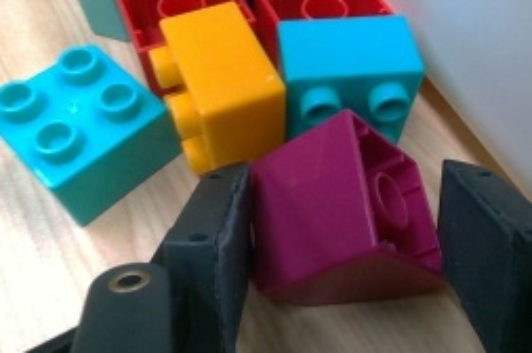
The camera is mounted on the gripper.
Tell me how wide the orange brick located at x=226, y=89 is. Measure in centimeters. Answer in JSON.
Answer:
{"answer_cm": 2.4}
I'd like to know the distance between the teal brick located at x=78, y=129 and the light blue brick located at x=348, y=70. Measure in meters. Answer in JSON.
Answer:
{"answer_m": 0.061}
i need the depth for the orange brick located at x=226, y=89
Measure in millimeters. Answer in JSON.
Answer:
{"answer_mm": 96}
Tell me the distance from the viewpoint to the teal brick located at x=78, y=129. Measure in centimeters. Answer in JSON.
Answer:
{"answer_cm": 10.1}
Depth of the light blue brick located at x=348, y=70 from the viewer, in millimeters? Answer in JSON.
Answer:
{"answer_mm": 101}
